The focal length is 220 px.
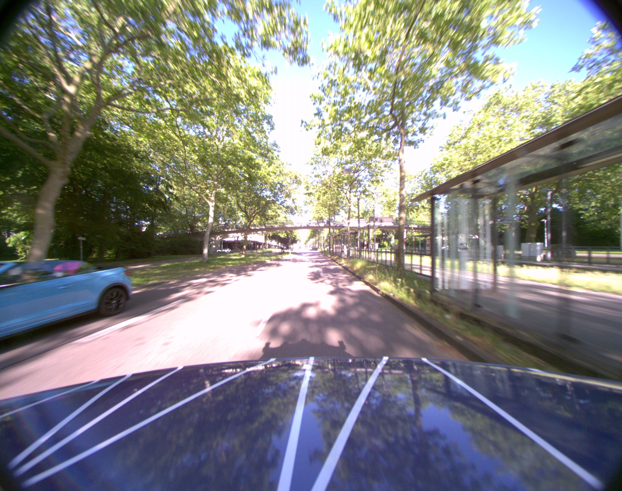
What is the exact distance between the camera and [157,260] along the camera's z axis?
2321cm

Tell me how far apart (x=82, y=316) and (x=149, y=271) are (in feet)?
36.5

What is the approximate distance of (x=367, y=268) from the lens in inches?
406

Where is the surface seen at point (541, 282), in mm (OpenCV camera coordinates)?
(8643, 1314, 8252)

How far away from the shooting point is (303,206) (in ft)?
94.3

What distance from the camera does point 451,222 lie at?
430cm

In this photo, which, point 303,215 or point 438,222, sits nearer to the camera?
point 438,222

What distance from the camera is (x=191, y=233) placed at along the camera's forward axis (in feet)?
122

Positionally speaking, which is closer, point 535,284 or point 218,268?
point 535,284

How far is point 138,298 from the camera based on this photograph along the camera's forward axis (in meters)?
7.73

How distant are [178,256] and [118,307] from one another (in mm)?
27016

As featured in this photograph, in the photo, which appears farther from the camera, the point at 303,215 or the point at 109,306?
the point at 303,215

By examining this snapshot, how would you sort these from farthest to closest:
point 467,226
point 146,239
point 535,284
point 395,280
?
point 146,239, point 535,284, point 395,280, point 467,226

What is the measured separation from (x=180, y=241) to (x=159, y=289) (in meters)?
28.7

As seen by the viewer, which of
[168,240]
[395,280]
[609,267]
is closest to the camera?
[395,280]

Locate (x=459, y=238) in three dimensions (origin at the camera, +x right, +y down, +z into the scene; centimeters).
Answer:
(334, -22, 496)

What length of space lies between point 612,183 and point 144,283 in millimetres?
33986

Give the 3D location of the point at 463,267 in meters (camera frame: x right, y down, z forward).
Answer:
(3.44, 0.44, 4.95)

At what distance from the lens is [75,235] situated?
1728 cm

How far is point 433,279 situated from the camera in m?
4.88

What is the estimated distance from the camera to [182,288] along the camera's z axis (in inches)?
377

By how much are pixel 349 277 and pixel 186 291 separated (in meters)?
7.41

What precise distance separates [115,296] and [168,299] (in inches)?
88.6
